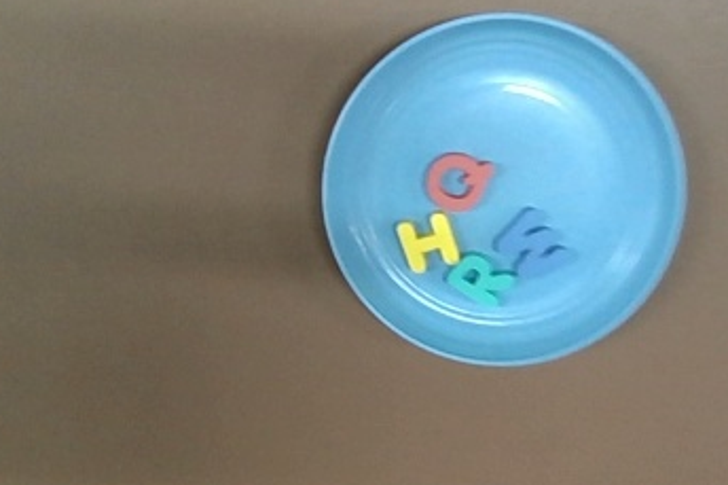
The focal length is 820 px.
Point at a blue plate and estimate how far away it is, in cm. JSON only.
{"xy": [506, 178], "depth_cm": 46.3}
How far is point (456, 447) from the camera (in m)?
0.526
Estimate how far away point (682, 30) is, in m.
0.439
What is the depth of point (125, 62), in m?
0.440
